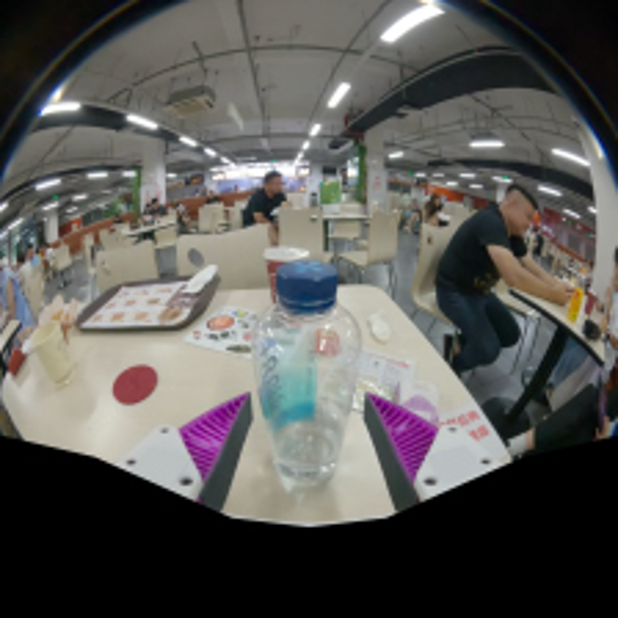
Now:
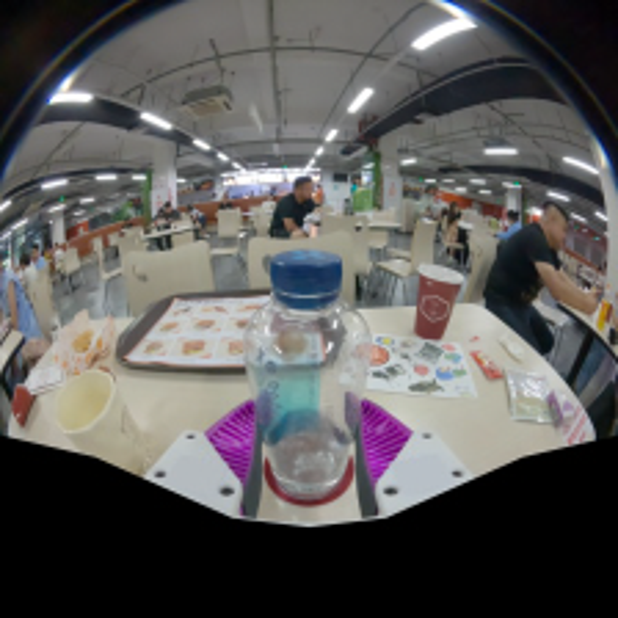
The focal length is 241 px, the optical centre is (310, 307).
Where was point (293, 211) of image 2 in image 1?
[264, 205]
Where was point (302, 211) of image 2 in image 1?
[271, 205]
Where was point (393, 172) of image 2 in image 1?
[379, 166]
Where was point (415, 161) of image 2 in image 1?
[403, 155]
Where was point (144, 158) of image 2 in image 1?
[134, 155]
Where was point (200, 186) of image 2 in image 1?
[190, 180]
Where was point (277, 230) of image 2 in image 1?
[248, 224]
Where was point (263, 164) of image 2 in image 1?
[252, 158]
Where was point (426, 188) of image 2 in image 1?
[416, 183]
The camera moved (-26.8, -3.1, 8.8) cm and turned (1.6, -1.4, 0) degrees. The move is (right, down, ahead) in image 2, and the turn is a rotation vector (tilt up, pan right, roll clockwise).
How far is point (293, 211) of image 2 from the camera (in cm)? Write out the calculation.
Match in image 1: (264, 205)
Lens distortion: too large to triangulate
Estimated depth ≈ 230.8 cm
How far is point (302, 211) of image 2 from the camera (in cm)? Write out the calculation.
Match in image 1: (271, 205)
Lens distortion: too large to triangulate
Estimated depth ≈ 232.4 cm
